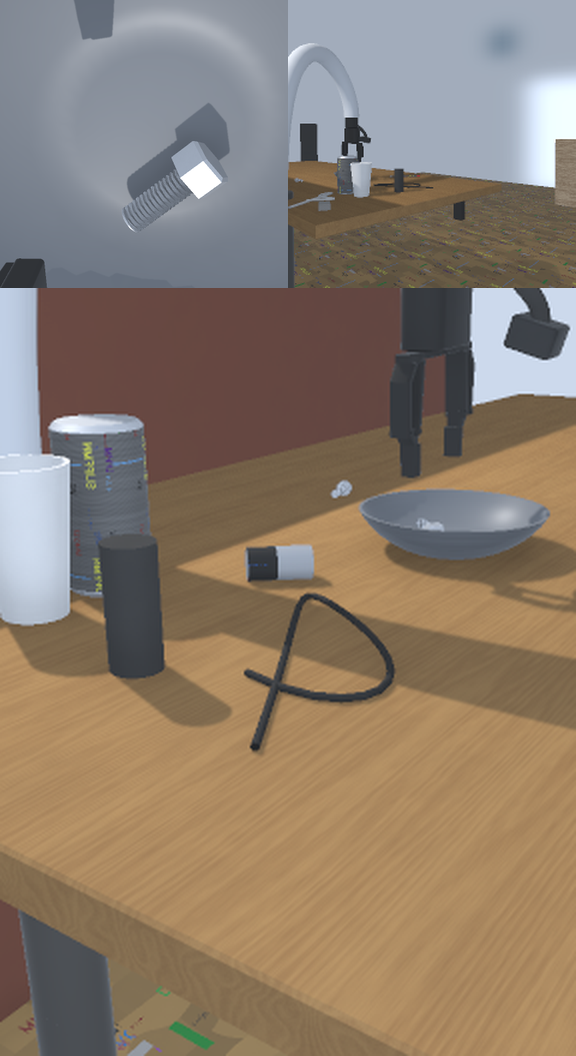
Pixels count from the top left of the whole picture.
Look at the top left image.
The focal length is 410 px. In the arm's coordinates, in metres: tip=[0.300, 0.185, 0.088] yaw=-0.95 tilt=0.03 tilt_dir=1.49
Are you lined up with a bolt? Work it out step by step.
Bolt: at (174, 187)
Where the gripper would land: (199, 193)
Offset right in the picture ≈ -0.008 m
Offset up in the picture ≈ -0.001 m
Picture right, in the arm's axes = (cos(yaw), sin(yaw)) = (cos(-0.95), sin(-0.95)) = (0.582, -0.813)
Picture up, in the arm's axes = (-sin(yaw), cos(yaw)) = (0.813, 0.582)
Move = offset right × picture right + offset up × picture up = -0.008 × (0.582, -0.813) + (-0.001) × (0.813, 0.582) = (-0.005, 0.006) m
New position = tip + move = (0.300, 0.185) + (-0.005, 0.006) = (0.295, 0.191) m
Distance to move = √((-0.005)² + 0.006²) = 0.008 m
Lined up (within 0.02 m)? 0.008 < 0.02, so yes
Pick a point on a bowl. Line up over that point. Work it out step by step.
Bowl: at (146, 78)
Where the gripper would land: (199, 193)
Offset right in the picture ≈ -0.021 m
Offset up in the picture ≈ 0.038 m
Picture right, in the arm's axes = (cos(yaw), sin(yaw)) = (cos(-0.95), sin(-0.95)) = (0.582, -0.813)
Picture up, in the arm's axes = (-sin(yaw), cos(yaw)) = (0.813, 0.582)
Move = offset right × picture right + offset up × picture up = -0.021 × (0.582, -0.813) + 0.038 × (0.813, 0.582) = (0.019, 0.039) m
New position = tip + move = (0.300, 0.185) + (0.019, 0.039) = (0.319, 0.224) m
Distance to move = √(0.019² + 0.039²) = 0.043 m
Lined up already (within 0.02 m)? 0.043 ≥ 0.02, so no
